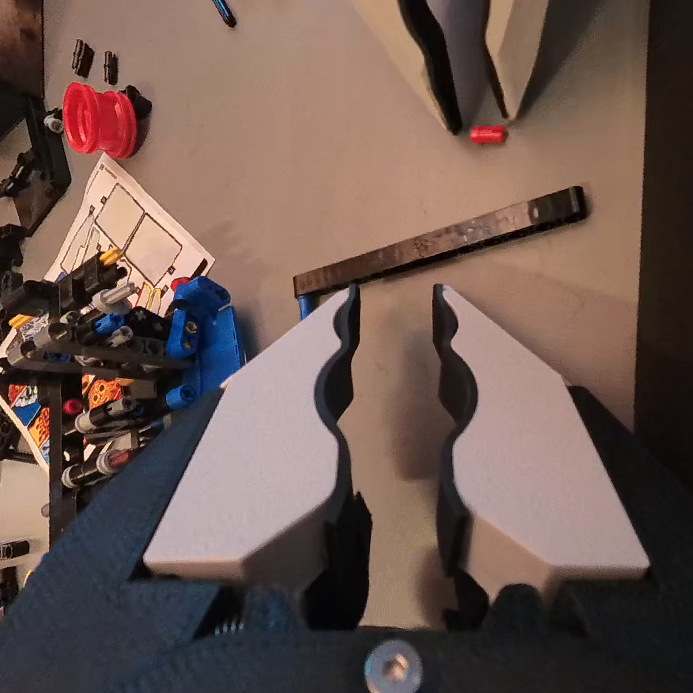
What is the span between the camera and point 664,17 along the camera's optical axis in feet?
0.36

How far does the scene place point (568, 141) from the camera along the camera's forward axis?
13.2cm

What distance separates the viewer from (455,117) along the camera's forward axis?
5.74 inches

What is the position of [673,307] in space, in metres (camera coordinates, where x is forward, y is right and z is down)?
(0.103, 0.078, -0.009)

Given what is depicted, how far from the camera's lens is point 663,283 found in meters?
0.11

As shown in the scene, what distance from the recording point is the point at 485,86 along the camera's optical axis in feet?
0.49

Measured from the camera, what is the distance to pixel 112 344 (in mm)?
170

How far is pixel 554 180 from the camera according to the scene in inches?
5.26

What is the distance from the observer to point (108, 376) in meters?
0.19

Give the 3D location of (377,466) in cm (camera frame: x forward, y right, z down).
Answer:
(16.0, 1.2, 4.0)

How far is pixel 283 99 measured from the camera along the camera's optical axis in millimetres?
197

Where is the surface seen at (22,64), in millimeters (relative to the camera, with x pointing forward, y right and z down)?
(298, -184, -164)
